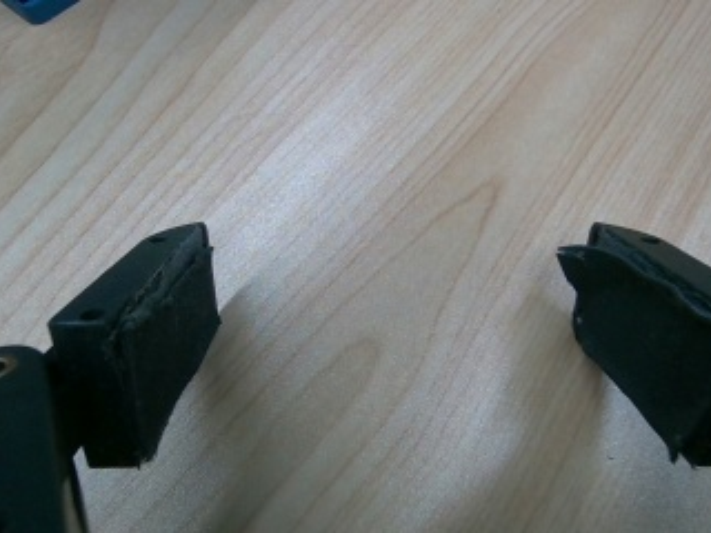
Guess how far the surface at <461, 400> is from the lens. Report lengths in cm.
9.6
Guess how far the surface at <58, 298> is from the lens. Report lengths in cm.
10.6
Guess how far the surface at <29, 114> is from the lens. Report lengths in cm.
12.7
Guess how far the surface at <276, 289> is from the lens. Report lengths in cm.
10.6
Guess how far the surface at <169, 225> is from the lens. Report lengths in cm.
11.3
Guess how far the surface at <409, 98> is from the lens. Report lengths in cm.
12.8
